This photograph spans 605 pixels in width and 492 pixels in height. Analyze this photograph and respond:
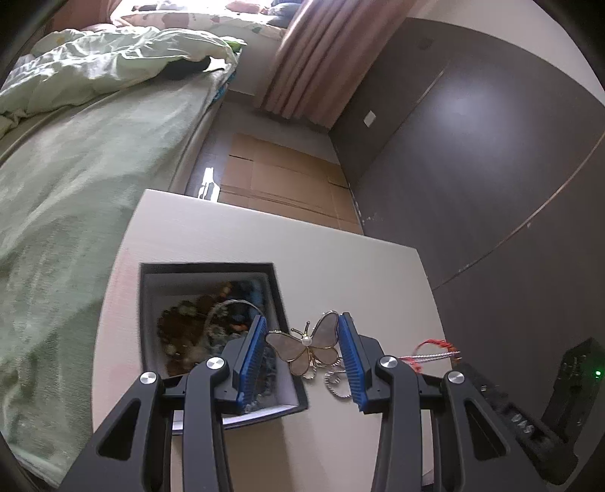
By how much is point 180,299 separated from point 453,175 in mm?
869

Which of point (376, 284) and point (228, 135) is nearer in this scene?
point (376, 284)

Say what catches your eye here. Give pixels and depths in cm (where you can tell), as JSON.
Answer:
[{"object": "silver chain", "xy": [335, 379]}, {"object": "table", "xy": [340, 257], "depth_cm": 30.4}, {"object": "box", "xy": [280, 303], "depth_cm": 17.0}, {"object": "butterfly", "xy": [304, 346], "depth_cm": 11.9}, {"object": "red bracelet", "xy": [435, 346]}]

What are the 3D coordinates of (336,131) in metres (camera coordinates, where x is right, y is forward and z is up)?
(0.253, 1.501, 0.932)

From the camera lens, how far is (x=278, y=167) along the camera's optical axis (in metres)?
1.12

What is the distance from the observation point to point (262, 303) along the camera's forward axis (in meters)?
0.18

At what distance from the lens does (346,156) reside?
1346 mm

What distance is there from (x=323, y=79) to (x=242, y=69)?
545 mm

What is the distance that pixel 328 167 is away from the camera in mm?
1322

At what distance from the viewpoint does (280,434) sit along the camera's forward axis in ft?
0.52

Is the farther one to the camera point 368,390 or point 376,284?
point 376,284

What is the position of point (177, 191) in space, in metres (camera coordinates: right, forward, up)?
(-0.321, 0.519, 0.173)

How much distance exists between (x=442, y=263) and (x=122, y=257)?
2.702 feet

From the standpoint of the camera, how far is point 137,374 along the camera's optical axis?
13.5 centimetres

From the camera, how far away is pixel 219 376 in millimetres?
70

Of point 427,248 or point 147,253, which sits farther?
point 427,248

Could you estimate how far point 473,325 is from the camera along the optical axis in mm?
531

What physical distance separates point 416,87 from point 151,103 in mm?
1117
